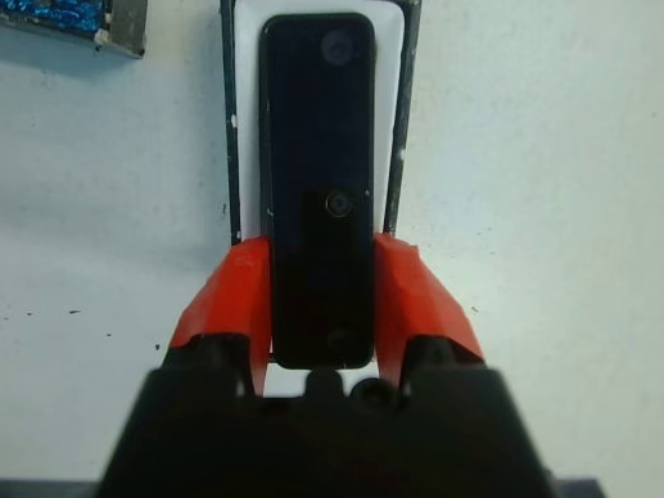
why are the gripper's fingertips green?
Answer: they're not green, they're red
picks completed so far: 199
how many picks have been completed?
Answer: 199 picks have been completed so far.
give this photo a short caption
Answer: gripper reaching into an open tray
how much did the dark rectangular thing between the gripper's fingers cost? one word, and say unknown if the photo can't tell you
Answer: unknown
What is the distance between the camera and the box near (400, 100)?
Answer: Approximately 4.2 inches.
